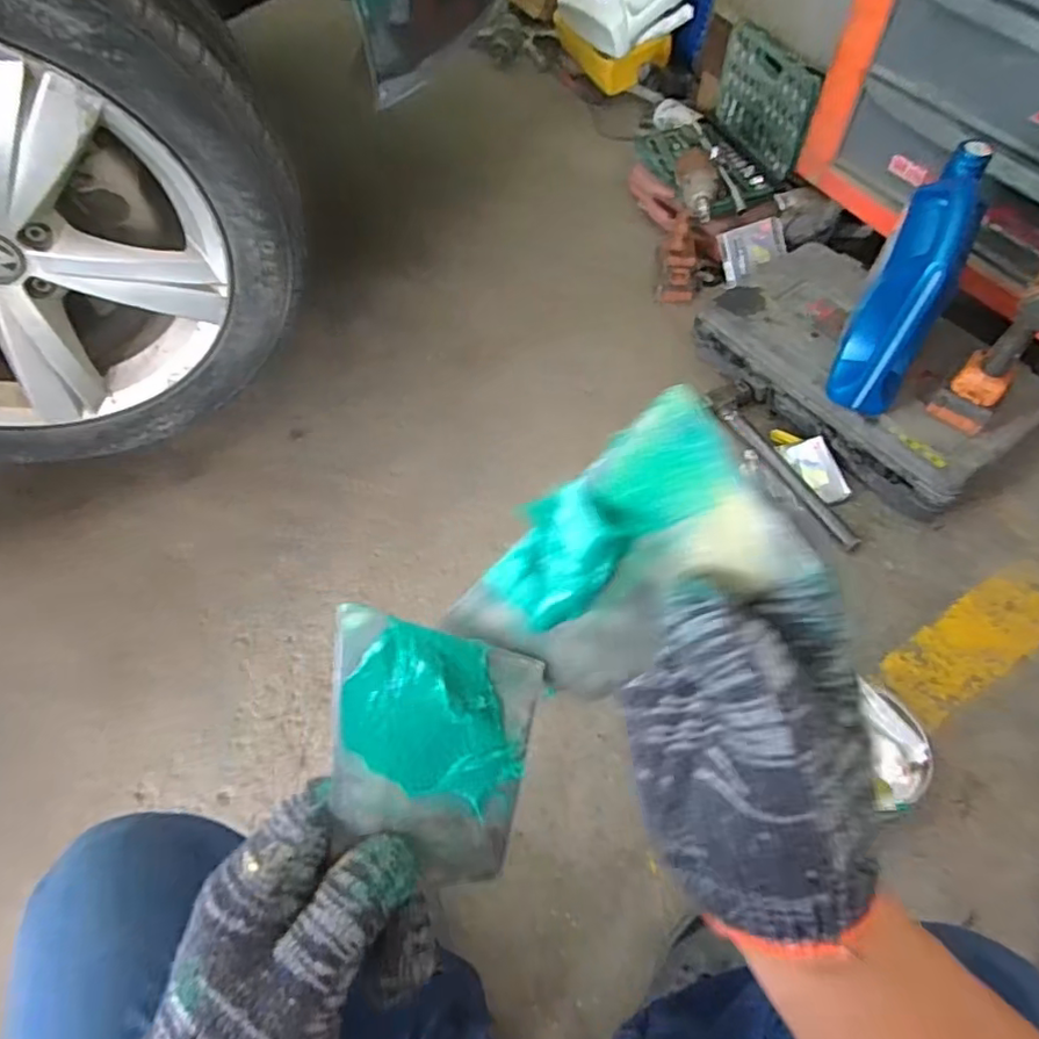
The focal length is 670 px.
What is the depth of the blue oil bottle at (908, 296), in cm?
95.6
